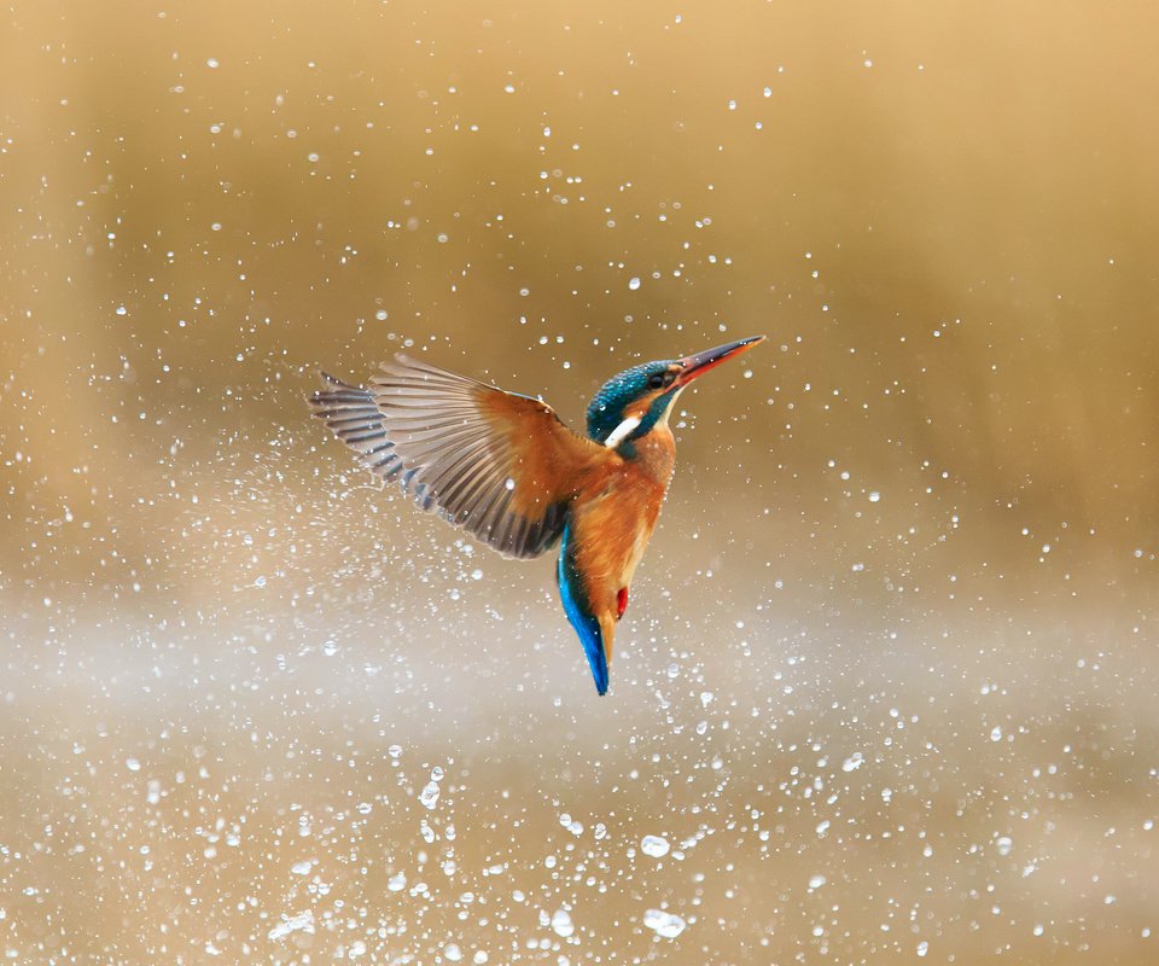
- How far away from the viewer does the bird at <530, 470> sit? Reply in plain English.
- Estimated at 82.1 cm.
